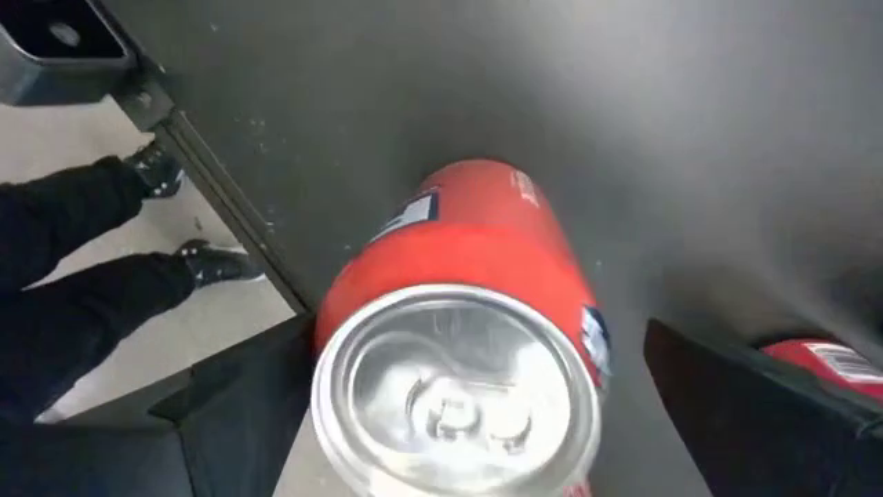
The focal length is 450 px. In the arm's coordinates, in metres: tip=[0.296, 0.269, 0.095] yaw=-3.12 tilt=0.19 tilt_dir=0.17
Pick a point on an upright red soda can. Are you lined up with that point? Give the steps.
Upright red soda can: at (455, 373)
Where the gripper would land: (487, 327)
Error right in the image ≈ -0.004 m
Error up in the image ≈ 0.005 m, after correcting for the viewing angle (in raw pixels, the point is below the landing spot)
Image right, in the arm's axes = (cos(yaw), sin(yaw)) = (cos(-3.12), sin(-3.12)) = (-1.000, -0.022)
Image up, in the arm's axes = (-sin(yaw), cos(yaw)) = (0.022, -1.000)
Move = error right · image right + error up · image up = -0.004 · (-1.000, -0.022) + 0.005 · (0.022, -1.000) = (0.004, -0.005) m
New position = tip + move = (0.296, 0.269) + (0.004, -0.005) = (0.300, 0.264) m
Distance to move = √(0.004² + (-0.005)²) = 0.006 m
Lined up (within 0.02 m)? 0.006 < 0.02, so yes
